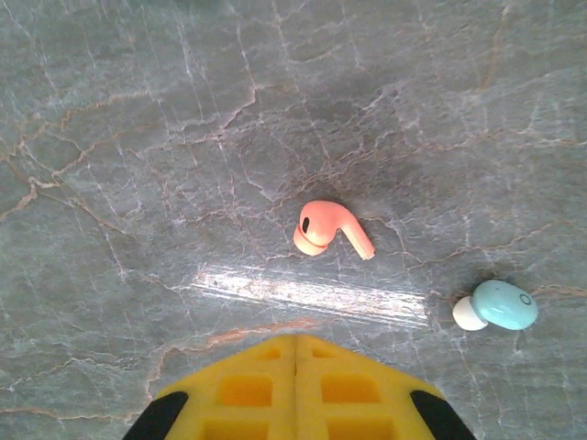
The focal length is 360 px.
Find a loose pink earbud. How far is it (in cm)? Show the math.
Position in the image: (326, 227)
Opposite edges: (296, 226), (364, 231)
Span in pixels = sqrt((364 - 296)**2 + (231 - 226)**2) = 68 px
Actual span ~ 2.5 cm
Depth = focal length * actual span / span in pixels = 360 * 2.5 / 68 = 13.2 cm
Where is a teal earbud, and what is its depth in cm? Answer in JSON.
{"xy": [500, 304], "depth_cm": 12.5}
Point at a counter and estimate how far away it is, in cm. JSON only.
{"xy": [138, 137], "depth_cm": 14.0}
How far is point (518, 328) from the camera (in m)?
0.128
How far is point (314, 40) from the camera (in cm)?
12.1
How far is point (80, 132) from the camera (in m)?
0.143
